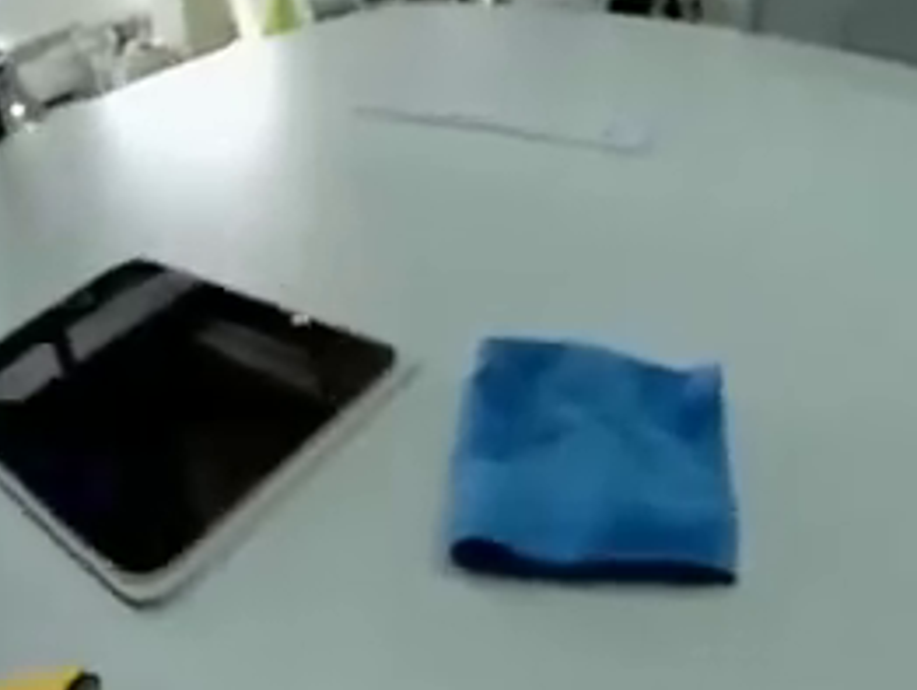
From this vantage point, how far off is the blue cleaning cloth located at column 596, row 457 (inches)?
10.3 inches
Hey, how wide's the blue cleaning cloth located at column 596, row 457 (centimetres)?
10.1 centimetres
